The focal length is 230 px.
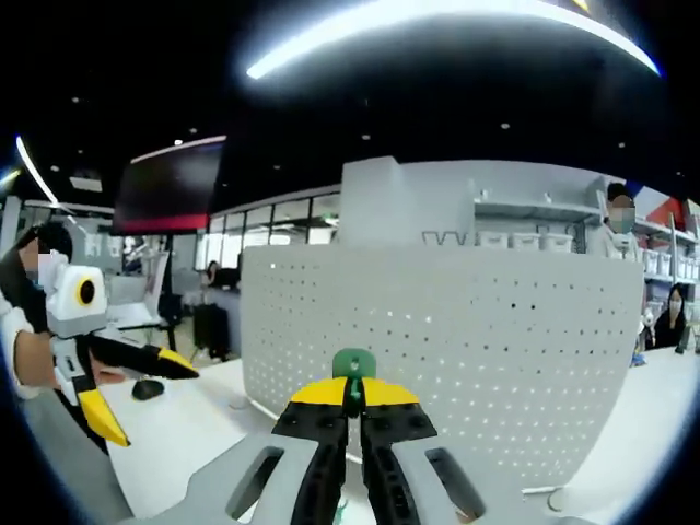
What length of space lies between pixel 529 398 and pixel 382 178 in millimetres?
2926

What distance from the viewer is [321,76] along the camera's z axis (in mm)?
1560

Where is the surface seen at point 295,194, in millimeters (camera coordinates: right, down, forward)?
(-1117, -1479, 4180)

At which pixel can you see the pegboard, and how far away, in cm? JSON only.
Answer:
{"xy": [492, 350], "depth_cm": 22.5}

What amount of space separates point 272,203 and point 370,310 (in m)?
4.760

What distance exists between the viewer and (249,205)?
4743 mm

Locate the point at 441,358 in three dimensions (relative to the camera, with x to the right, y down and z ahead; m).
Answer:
(0.107, 0.107, 0.257)

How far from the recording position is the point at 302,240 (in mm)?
4129

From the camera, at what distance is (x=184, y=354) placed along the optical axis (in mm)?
2084

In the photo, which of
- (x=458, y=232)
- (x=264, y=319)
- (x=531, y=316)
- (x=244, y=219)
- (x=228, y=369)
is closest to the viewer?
(x=531, y=316)

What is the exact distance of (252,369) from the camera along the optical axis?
45.0cm

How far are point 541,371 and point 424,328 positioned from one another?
16.6cm

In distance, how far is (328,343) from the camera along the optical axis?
13.45 inches

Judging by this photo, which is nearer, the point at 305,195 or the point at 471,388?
the point at 471,388

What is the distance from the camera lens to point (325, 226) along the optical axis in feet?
12.745

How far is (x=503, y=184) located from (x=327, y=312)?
9.079 ft

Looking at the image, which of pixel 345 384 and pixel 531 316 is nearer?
pixel 345 384

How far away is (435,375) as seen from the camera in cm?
25.8
